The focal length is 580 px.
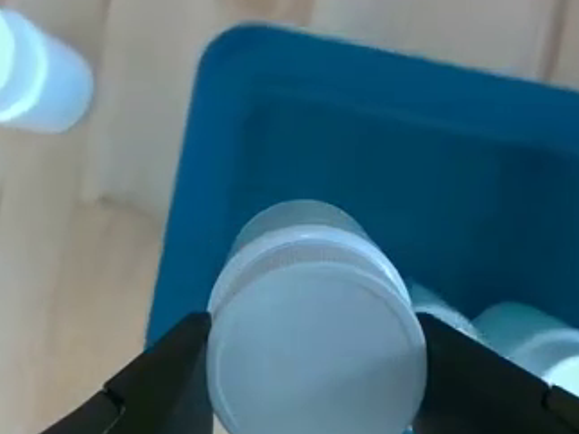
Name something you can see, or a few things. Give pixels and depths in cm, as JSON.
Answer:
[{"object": "teal basket", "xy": [483, 160], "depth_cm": 25.6}]

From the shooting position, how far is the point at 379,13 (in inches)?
10.07

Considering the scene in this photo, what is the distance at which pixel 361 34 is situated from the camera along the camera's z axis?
25.6 cm

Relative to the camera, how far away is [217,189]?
0.826 feet

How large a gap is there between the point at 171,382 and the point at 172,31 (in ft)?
0.692

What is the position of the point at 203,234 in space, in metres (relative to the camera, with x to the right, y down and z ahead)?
(-0.035, 0.007, 0.235)

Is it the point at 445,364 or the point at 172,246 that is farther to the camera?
the point at 172,246

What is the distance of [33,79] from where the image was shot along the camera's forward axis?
0.671 feet

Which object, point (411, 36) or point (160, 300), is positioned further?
point (411, 36)

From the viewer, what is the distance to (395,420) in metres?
0.095

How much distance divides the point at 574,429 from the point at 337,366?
0.038 m

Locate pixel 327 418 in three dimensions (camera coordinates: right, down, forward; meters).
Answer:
(0.006, 0.033, 0.095)

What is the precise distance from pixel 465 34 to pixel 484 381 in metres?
0.210

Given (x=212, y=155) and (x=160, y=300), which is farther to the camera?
(x=212, y=155)

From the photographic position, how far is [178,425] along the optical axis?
73 mm

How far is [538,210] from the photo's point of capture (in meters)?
0.257

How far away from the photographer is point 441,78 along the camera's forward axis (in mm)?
208

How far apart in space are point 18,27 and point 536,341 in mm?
205
